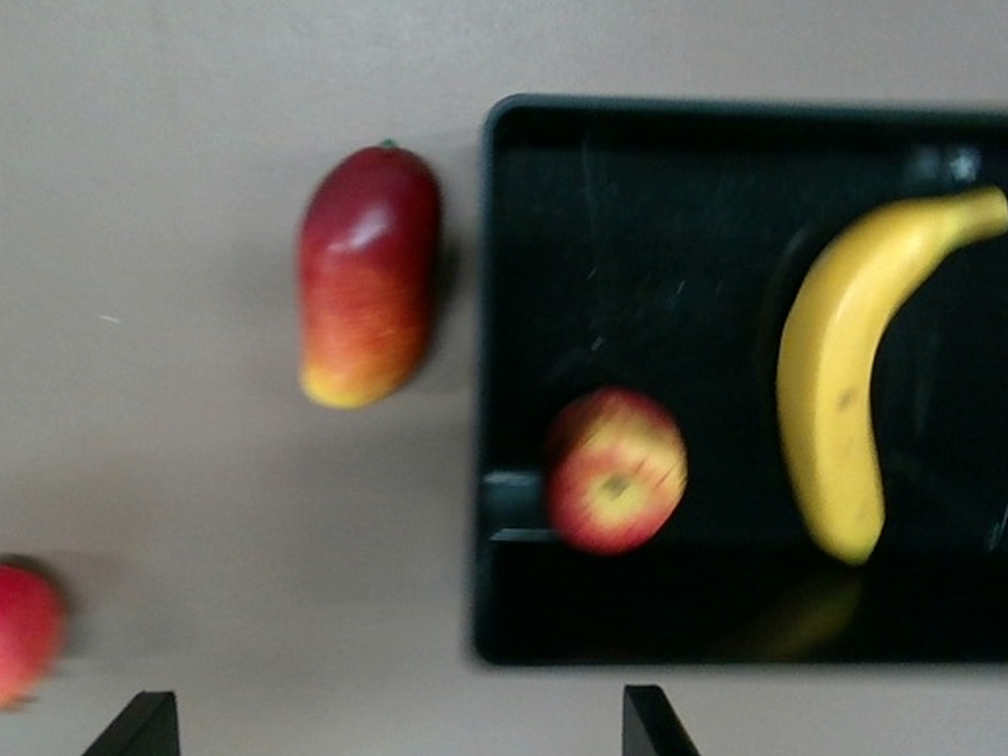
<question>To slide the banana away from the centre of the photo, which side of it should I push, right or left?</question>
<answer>left</answer>
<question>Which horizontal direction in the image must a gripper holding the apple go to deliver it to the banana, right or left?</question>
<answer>right</answer>
